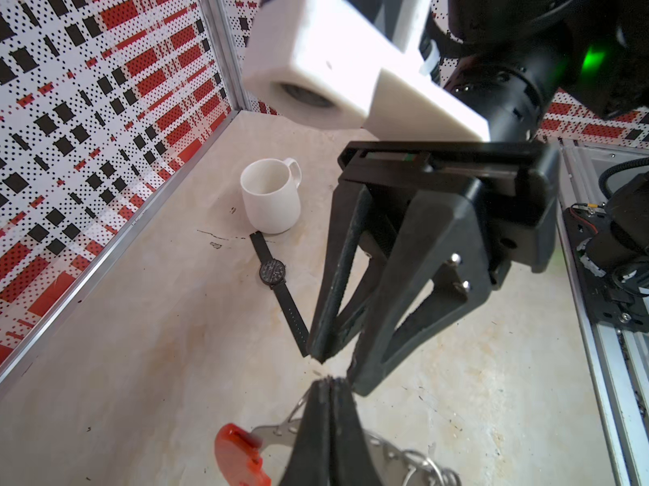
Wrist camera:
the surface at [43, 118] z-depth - 38.8cm.
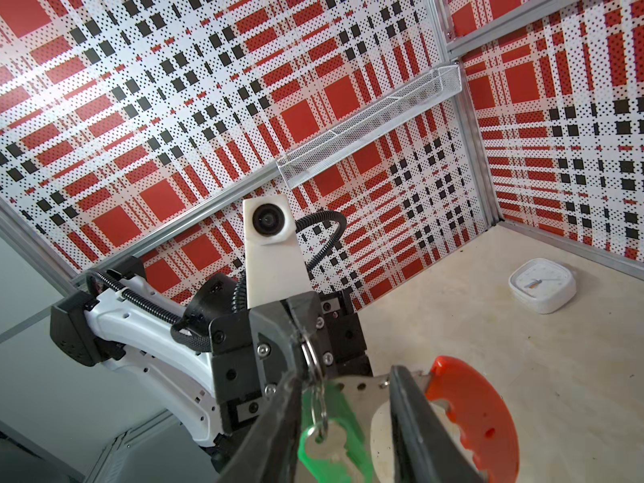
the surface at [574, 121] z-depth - 46.2cm.
